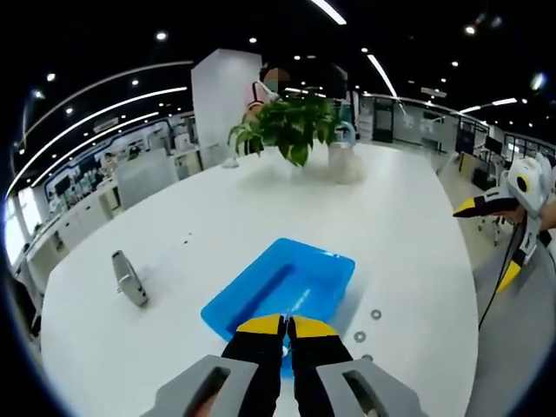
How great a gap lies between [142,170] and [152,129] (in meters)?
3.995

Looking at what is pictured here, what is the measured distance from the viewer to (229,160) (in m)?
0.923

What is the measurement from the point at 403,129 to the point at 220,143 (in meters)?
5.292

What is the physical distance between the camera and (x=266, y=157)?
40.80 inches

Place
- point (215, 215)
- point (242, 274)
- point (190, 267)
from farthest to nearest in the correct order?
point (215, 215) → point (190, 267) → point (242, 274)

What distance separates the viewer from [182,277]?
0.950 feet

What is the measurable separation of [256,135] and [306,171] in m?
0.267

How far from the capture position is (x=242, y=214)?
1.545 ft

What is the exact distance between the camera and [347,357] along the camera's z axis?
0.060m

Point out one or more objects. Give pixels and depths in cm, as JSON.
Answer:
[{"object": "container", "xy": [295, 278], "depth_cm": 28.0}, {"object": "plant", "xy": [291, 122], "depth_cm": 48.3}]

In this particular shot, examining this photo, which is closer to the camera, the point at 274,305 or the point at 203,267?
the point at 274,305

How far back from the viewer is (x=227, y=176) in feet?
2.562

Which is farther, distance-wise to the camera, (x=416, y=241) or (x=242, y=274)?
(x=416, y=241)

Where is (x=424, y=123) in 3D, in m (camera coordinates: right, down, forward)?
(4.287, -3.227, 3.876)

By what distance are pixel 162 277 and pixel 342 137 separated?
709 millimetres

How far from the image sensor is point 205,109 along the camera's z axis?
2636 mm

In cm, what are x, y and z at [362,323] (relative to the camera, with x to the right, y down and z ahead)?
(9.9, 12.7, 20.3)

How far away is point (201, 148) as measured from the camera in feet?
8.101
